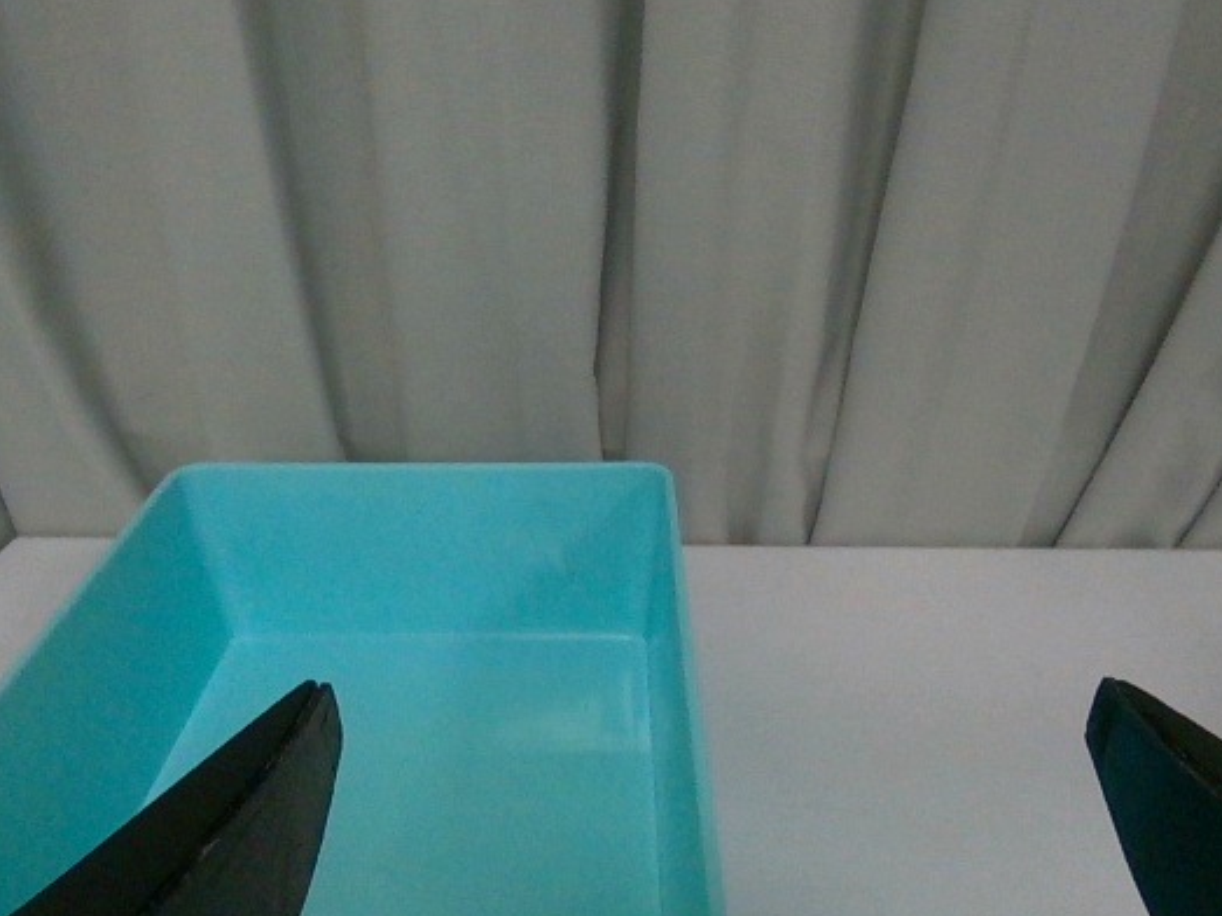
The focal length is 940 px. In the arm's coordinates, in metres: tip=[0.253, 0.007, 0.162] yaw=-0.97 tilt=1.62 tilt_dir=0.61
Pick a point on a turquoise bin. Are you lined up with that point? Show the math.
Turquoise bin: pixel (519, 882)
Going straight down, the gripper lands: below the image
Error right in the image: about -0.042 m
Error up in the image: about 0.176 m
Image right, in the arm's axes = (cos(yaw), sin(yaw)) = (cos(-0.97), sin(-0.97)) = (0.565, -0.825)
Image up, in the arm's axes = (-sin(yaw), cos(yaw)) = (0.825, 0.565)
Move = error right * image right + error up * image up = -0.042 * (0.565, -0.825) + 0.176 * (0.825, 0.565) = (0.121, 0.134) m
Goal = tip + move = (0.253, 0.007) + (0.121, 0.134) = (0.374, 0.141) m
Length of the move = sqrt(0.121^2 + 0.134^2) = 0.181 m
Lined up (within 0.02 m)? 0.181 >= 0.02, so no
